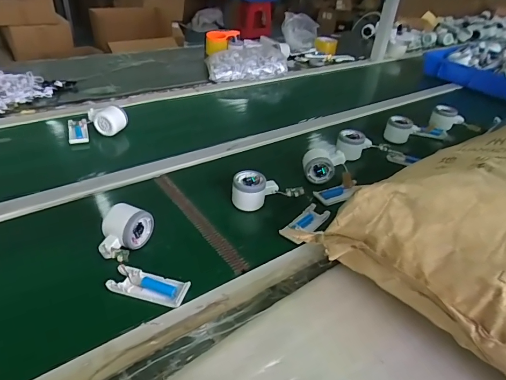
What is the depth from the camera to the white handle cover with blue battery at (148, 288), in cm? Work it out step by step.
Edges: (106, 281), (183, 301)
Physical size parallel to the image plane ~ 10.6 cm
Size in the image = sqrt((183 - 106)**2 + (301 - 281)**2) = 80 px
Focal length ~ 370 px
Distance from the camera = focal length * physical size / size in the image = 370 * 10.6 / 80 = 49.0 cm
